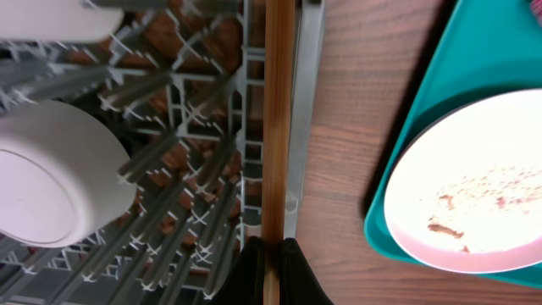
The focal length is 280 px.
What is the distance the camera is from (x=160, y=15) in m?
0.21

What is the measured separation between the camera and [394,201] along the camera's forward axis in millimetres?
257

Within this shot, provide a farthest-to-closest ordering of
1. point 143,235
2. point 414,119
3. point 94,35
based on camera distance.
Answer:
1. point 414,119
2. point 143,235
3. point 94,35

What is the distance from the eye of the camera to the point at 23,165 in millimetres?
175

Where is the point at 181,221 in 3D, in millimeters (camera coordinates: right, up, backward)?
(-94, -71, -287)

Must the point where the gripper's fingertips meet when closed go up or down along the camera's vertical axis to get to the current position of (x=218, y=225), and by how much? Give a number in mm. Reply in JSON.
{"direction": "down", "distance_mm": 23}

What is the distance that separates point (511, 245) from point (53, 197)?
401mm

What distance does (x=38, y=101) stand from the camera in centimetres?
16.2

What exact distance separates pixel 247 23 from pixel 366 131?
0.13m

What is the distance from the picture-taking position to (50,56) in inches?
8.75

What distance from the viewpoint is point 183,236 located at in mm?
278

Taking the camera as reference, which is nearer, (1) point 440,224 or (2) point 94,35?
(2) point 94,35

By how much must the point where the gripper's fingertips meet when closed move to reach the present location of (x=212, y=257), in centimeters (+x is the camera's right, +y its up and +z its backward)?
(-6.3, -7.8, -19.9)

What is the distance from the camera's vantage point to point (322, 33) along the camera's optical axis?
0.12 meters

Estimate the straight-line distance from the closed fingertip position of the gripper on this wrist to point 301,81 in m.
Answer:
0.07

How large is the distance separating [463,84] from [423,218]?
0.426 feet

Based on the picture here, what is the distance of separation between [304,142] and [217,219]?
0.377ft

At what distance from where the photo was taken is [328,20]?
0.21m

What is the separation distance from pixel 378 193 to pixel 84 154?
242 millimetres

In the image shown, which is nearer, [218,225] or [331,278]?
[218,225]

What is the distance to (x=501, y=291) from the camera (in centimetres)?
31.4

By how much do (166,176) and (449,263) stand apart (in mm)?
303

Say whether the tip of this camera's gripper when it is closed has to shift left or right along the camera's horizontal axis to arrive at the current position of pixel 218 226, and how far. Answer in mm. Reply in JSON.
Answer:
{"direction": "left", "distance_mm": 41}

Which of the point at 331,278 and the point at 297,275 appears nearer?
the point at 297,275

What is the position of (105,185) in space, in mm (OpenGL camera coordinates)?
(-122, -24, -201)

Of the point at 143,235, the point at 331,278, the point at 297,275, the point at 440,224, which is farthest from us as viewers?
the point at 331,278

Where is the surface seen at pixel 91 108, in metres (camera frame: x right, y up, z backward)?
(-0.151, 0.038, -0.228)
